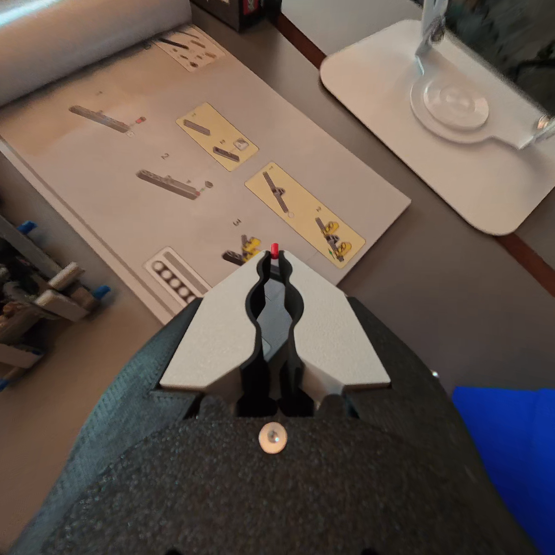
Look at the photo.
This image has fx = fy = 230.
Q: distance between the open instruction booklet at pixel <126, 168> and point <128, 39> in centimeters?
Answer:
11.8
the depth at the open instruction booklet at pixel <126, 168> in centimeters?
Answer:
16.7
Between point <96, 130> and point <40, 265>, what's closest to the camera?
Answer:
point <40, 265>
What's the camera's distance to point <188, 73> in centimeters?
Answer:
19.7
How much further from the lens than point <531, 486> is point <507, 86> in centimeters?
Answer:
15.3
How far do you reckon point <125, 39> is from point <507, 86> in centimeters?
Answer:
36.6
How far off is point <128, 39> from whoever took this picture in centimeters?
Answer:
18.9
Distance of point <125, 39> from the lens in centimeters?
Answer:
18.8
